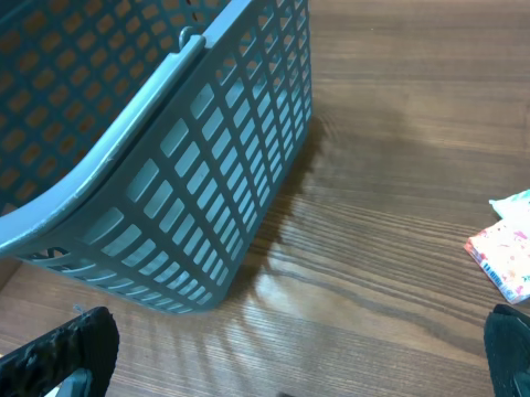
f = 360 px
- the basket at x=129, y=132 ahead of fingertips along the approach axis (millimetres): 104
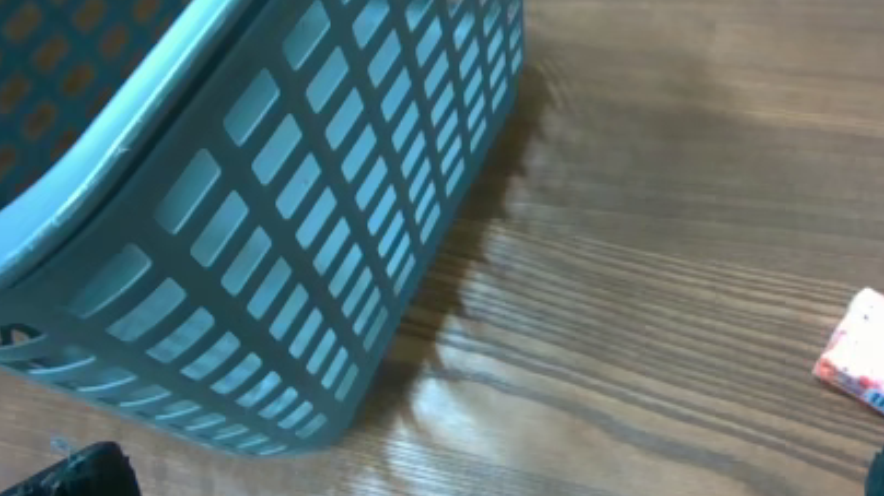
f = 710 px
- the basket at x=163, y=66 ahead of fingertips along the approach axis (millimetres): 111
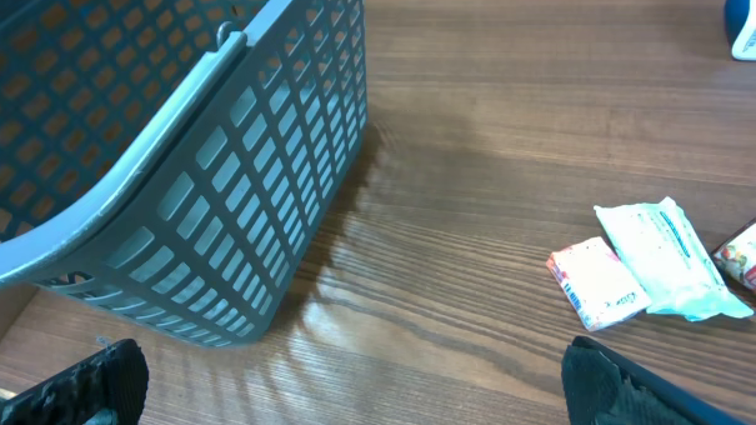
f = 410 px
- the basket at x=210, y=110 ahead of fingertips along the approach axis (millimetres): 139
